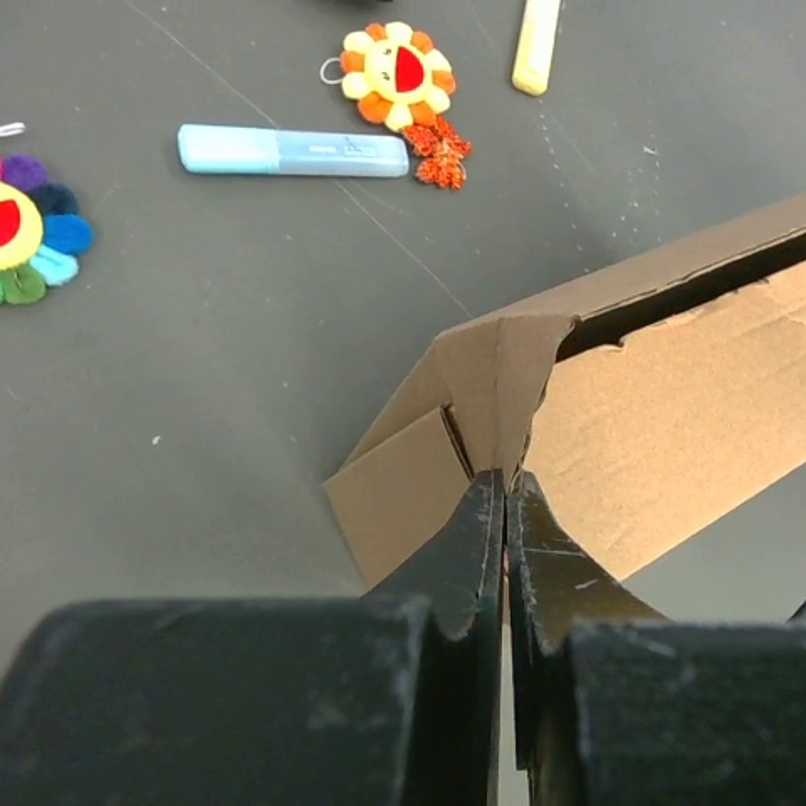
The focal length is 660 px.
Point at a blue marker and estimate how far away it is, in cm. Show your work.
Position in the image: (212, 150)
Endpoints: (178, 148), (406, 154)
Size in the image = √((406 - 178)² + (154 - 148)²) = 228 px
Actual size ≈ 11.7 cm
Depth = focal length · actual size / size in the image = 660 · 11.7 / 228 = 33.9 cm
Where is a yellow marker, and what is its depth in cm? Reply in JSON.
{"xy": [544, 34], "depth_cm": 43.4}
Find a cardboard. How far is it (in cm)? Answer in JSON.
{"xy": [701, 365], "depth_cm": 20.1}
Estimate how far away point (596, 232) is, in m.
0.43
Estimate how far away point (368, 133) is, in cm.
37.8
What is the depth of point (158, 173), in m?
0.33
